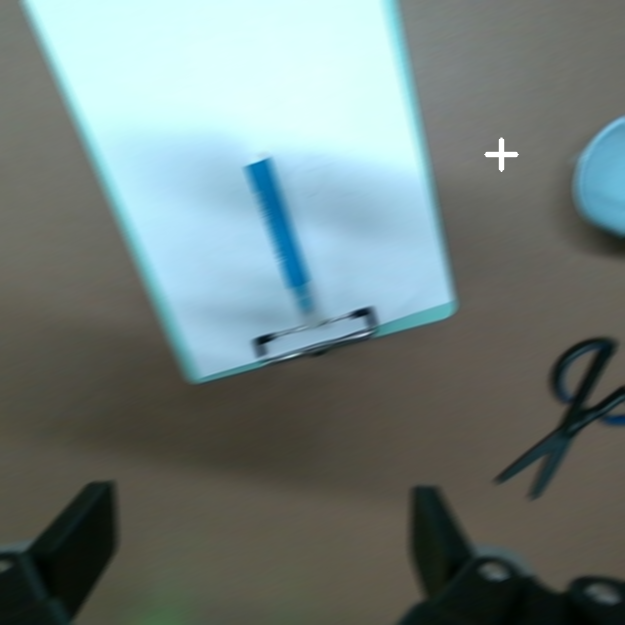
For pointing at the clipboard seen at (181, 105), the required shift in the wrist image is up.
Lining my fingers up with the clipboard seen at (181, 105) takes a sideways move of 0.068 m to the left.
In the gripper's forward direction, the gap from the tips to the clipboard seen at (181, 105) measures 0.196 m.
